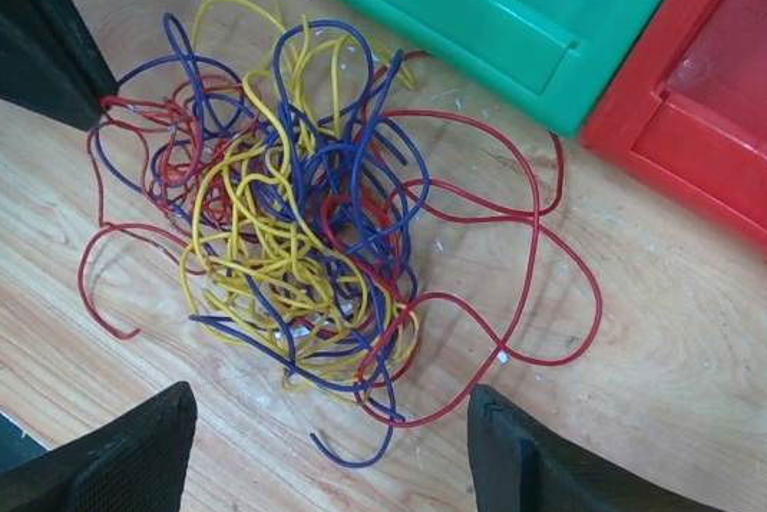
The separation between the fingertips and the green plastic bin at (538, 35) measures 0.128 meters.
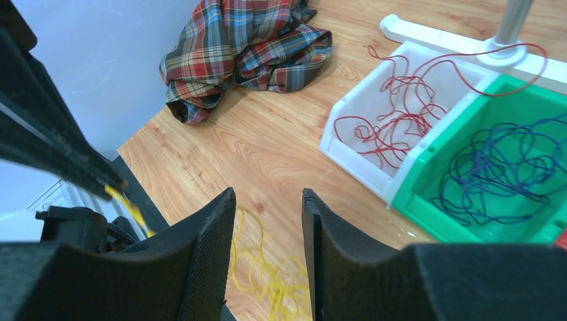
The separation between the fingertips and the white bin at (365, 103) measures 0.277 meters.
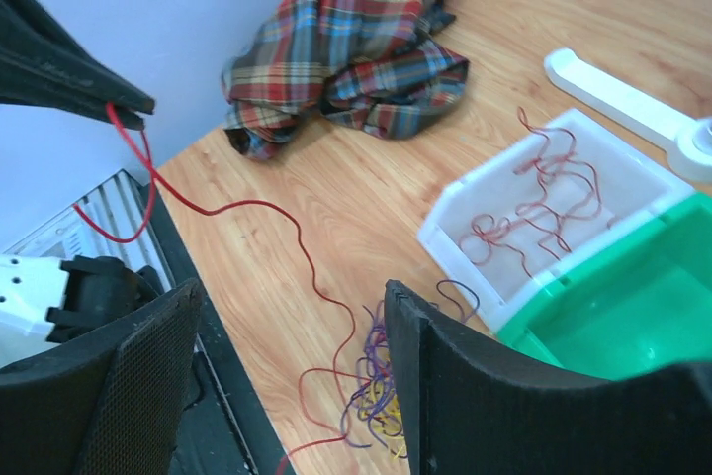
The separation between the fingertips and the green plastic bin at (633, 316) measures 0.357 meters.
